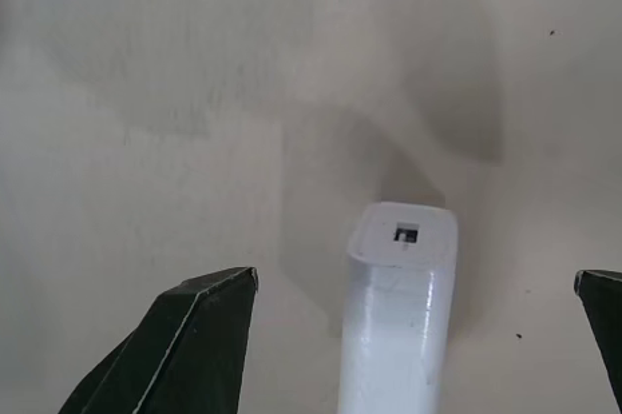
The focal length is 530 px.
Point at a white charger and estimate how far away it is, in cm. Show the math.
Position in the image: (397, 326)
Endpoints: (343, 322), (447, 331)
Apparent size = √((447 - 343)² + (331 - 322)²) = 104 px
Actual size ≈ 2.4 cm
Distance from the camera = focal length × actual size / apparent size = 530 × 2.4 / 104 = 12.2 cm
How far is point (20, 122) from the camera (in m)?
0.15
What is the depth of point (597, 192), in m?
0.14
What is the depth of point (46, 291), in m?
0.17
